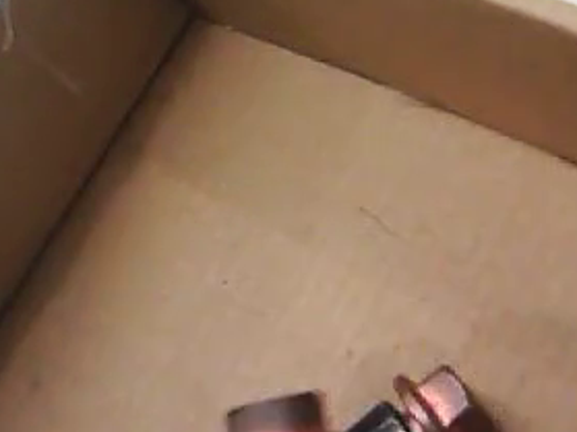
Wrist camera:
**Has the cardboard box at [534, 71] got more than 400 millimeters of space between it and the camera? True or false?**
false

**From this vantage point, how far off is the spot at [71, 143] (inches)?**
8.8

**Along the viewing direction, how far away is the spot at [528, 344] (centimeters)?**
19.3

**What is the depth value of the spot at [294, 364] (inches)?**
8.0

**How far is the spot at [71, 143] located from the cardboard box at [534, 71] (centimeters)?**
10.3

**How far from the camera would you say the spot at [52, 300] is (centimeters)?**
22.4

